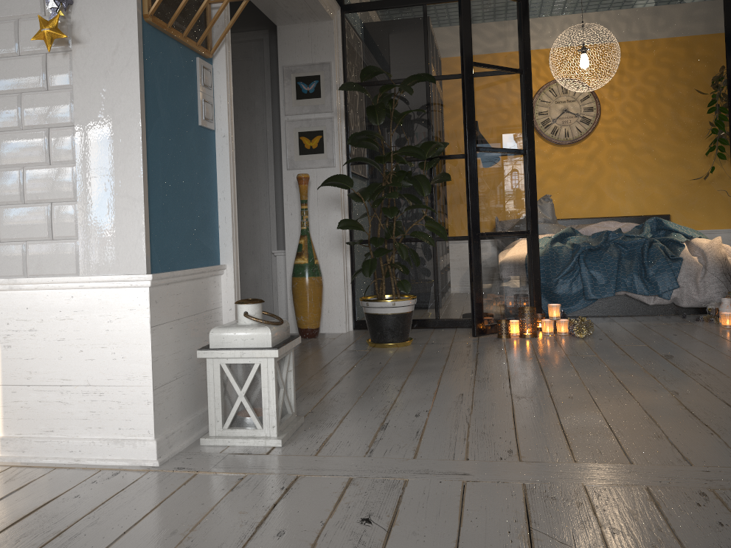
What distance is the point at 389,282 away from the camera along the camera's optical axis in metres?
4.74

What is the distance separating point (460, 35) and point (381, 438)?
111 inches

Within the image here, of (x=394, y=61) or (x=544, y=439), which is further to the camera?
(x=394, y=61)

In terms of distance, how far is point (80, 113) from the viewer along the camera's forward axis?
2034 mm

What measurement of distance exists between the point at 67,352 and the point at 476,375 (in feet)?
6.00

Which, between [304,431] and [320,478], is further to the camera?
[304,431]

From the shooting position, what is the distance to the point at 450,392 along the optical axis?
9.34 feet

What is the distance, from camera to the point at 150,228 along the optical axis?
6.77 ft

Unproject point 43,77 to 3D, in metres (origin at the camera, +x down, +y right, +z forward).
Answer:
(-0.63, -1.03, 2.05)

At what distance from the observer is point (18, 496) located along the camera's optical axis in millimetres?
1882

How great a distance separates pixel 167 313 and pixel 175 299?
76 millimetres

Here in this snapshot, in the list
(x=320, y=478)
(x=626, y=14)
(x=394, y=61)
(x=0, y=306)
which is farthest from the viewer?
(x=626, y=14)

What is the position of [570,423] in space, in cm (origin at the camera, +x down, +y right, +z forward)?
(53, 72, 235)

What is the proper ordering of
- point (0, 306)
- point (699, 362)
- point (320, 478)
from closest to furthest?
point (320, 478), point (0, 306), point (699, 362)

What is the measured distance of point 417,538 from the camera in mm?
1520

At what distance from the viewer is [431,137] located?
4604 mm

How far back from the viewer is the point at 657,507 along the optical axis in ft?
5.39

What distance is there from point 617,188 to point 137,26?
235 inches

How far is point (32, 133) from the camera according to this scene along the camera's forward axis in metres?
2.07

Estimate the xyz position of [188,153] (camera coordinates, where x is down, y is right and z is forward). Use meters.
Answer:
(-0.44, -0.64, 2.33)

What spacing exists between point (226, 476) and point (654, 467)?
123cm

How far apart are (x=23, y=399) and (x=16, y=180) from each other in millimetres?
714
